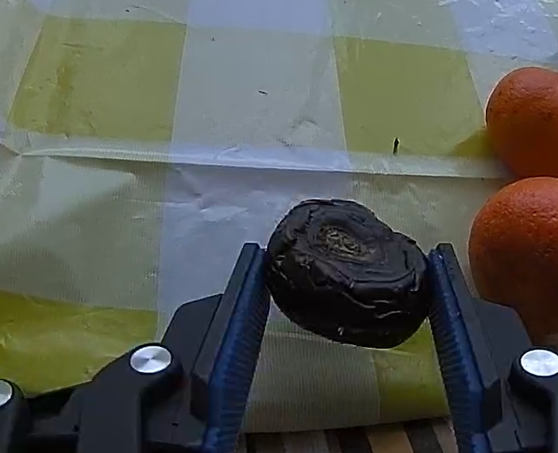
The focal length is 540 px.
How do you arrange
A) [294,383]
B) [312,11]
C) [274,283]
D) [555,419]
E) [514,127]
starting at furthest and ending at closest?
[312,11] > [514,127] > [294,383] > [274,283] > [555,419]

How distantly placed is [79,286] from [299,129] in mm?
86

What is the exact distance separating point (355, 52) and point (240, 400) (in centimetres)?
14.7

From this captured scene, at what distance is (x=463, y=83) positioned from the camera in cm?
19.6

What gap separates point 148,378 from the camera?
0.267 ft

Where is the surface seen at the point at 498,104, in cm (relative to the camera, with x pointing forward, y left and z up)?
(16.4, -7.3, 3.9)

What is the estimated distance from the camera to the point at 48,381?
12.5 cm

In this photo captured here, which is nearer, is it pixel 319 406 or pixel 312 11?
pixel 319 406

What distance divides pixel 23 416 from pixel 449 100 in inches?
6.83

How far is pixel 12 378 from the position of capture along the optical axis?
0.123 m

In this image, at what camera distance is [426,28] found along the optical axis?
20.8cm

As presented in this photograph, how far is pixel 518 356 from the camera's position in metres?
0.080

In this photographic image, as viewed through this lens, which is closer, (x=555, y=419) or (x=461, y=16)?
(x=555, y=419)

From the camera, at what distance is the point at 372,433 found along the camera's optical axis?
5.31 inches

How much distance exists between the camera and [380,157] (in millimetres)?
173

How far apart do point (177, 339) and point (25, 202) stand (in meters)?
0.078

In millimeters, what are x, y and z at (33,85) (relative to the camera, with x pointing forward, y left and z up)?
(163, 84, 43)

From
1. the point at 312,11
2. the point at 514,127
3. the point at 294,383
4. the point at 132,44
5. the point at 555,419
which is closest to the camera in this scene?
the point at 555,419

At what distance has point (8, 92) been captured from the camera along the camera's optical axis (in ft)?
0.512

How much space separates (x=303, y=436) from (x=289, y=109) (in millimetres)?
104

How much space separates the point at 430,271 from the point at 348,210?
25 millimetres

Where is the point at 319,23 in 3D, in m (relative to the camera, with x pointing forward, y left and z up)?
(0.199, -0.015, 0.079)

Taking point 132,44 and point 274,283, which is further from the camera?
point 132,44
